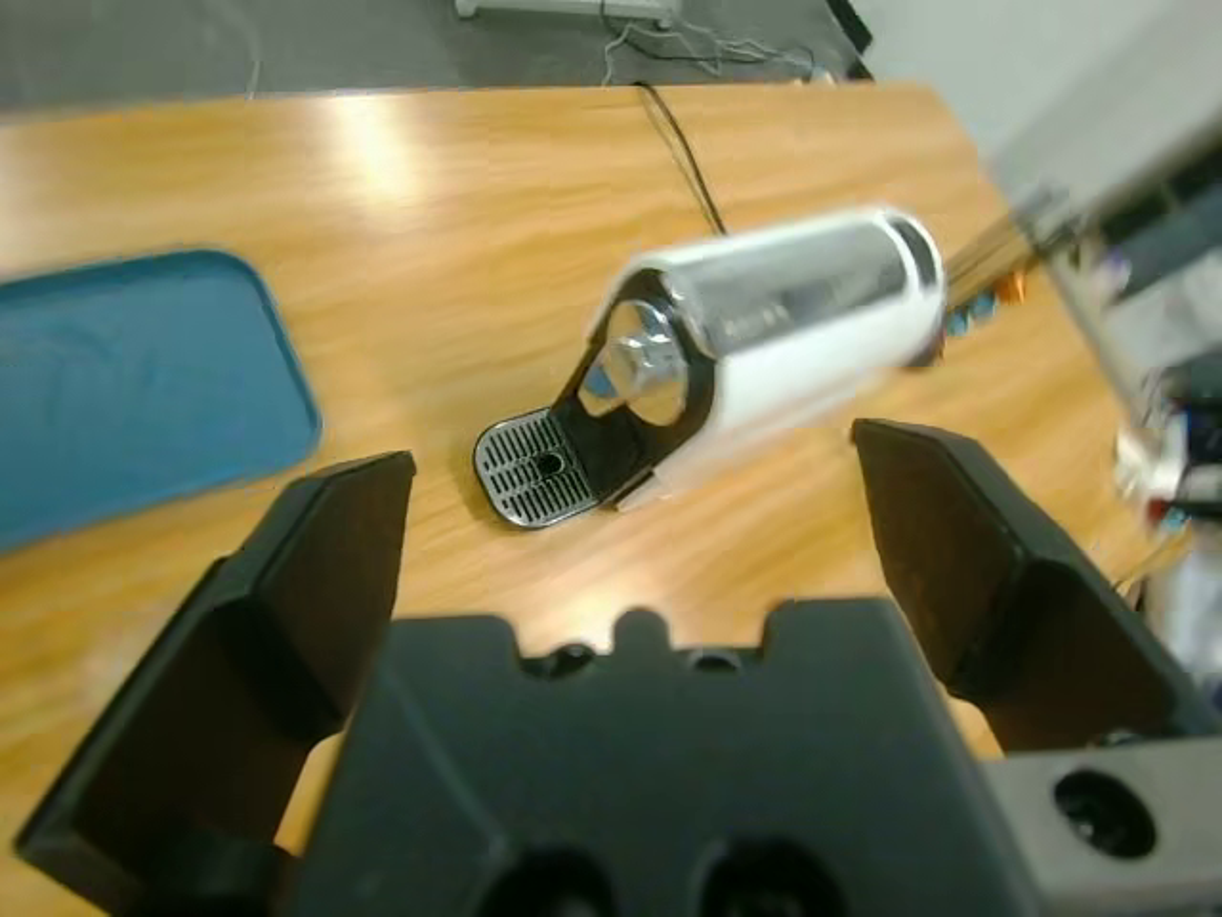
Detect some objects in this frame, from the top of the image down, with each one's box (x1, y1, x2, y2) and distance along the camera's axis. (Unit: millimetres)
1. black power cable: [632, 80, 727, 235], 607 mm
2. blue tray: [0, 250, 321, 550], 346 mm

